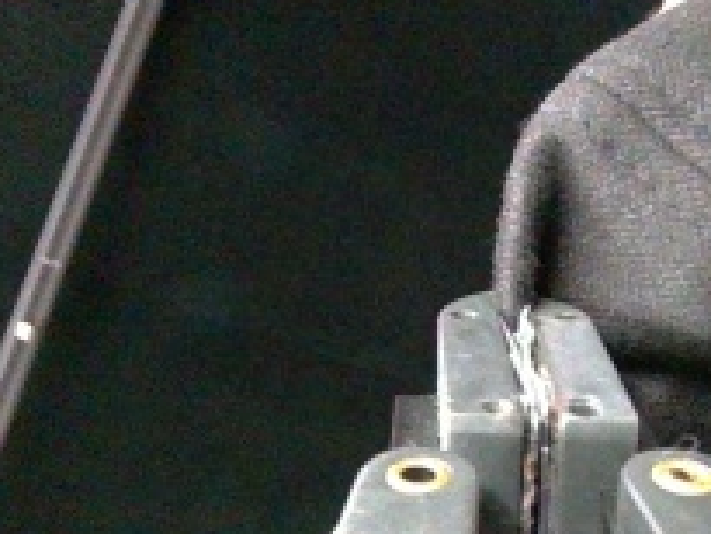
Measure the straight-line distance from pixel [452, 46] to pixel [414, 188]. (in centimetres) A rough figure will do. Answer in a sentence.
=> Between pixel [452, 46] and pixel [414, 188], the distance is 25 cm.
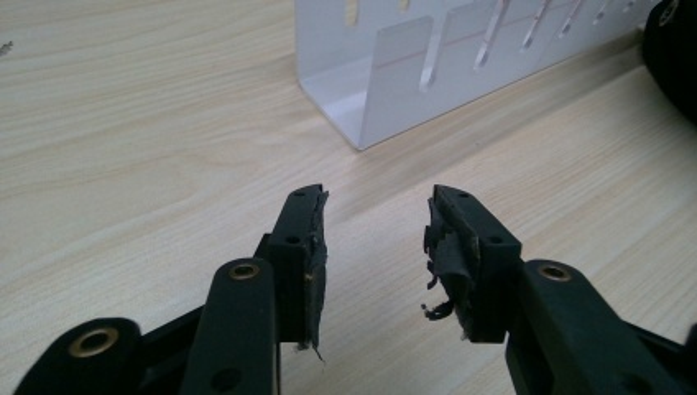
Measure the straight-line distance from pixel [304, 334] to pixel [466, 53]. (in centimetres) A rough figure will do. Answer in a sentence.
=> Between pixel [304, 334] and pixel [466, 53], the distance is 16 cm.
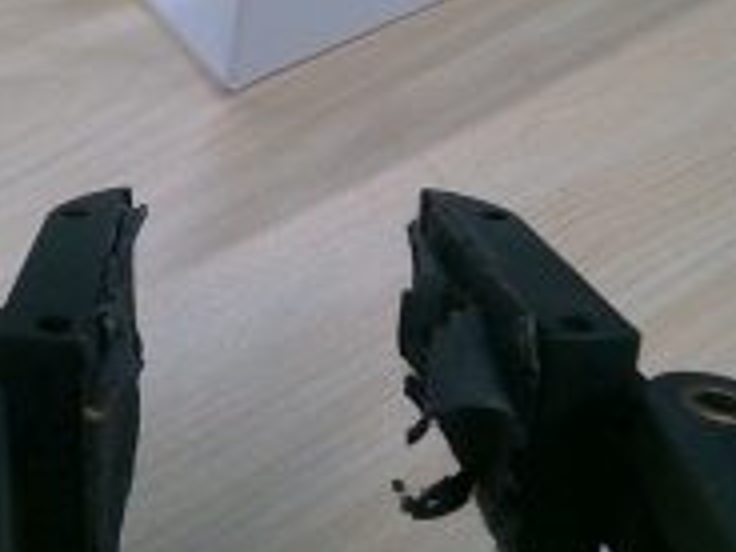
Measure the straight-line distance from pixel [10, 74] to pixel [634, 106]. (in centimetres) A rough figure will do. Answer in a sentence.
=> Between pixel [10, 74] and pixel [634, 106], the distance is 14 cm.
